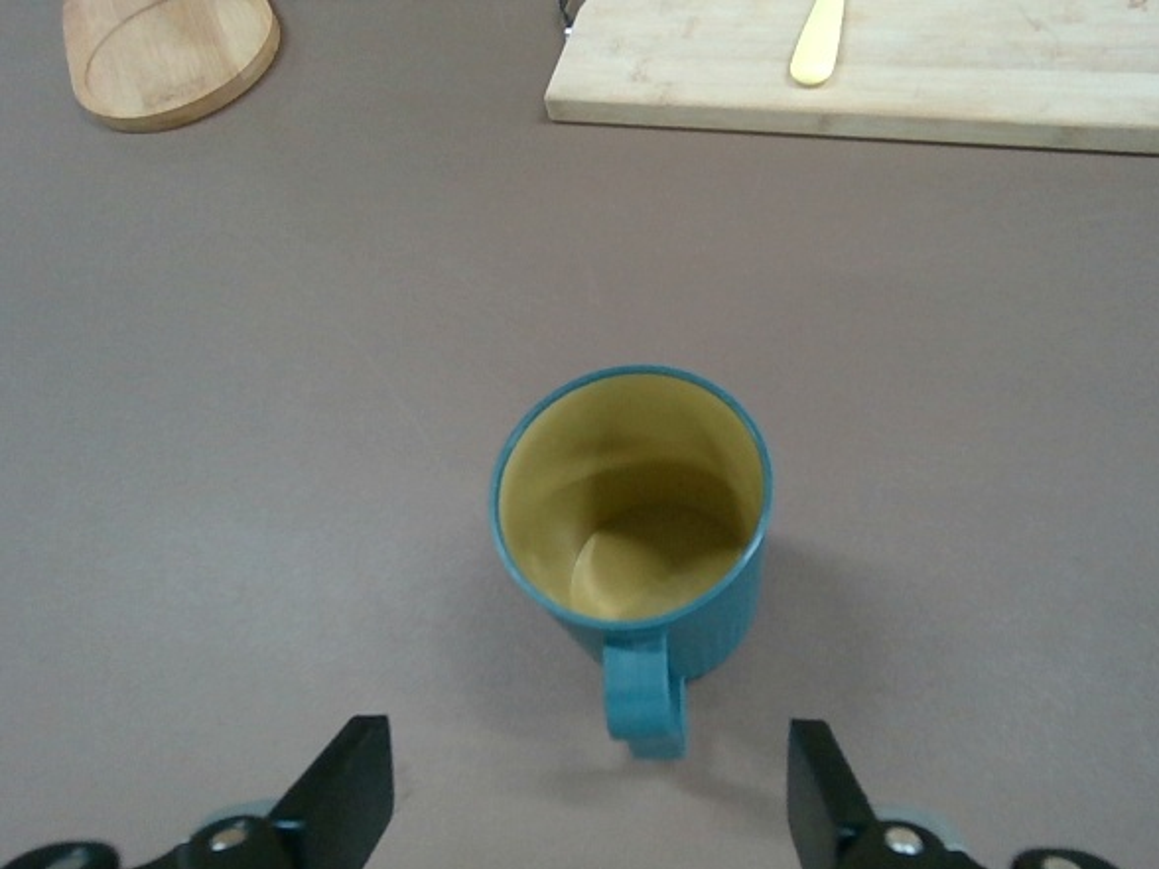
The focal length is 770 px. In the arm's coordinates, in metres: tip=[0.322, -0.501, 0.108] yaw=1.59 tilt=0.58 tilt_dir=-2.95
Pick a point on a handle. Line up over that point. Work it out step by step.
Handle: pixel (639, 694)
Going straight down, the gripper lands at: (650, 812)
Error right in the image: about 0.006 m
Error up in the image: about 0.024 m
Image right, in the arm's axes = (cos(yaw), sin(yaw)) = (cos(1.59), sin(1.59)) = (-0.019, 1.000)
Image up, in the arm's axes = (-sin(yaw), cos(yaw)) = (-1.000, -0.019)
Move = error right * image right + error up * image up = 0.006 * (-0.019, 1.000) + 0.024 * (-1.000, -0.019) = (-0.024, 0.006) m
Goal = tip + move = (0.322, -0.501) + (-0.024, 0.006) = (0.298, -0.495) m
Length of the move = sqrt((-0.024)^2 + 0.006^2) = 0.025 m
Lined up before the move (within 0.02 m)? 0.025 >= 0.02, so no
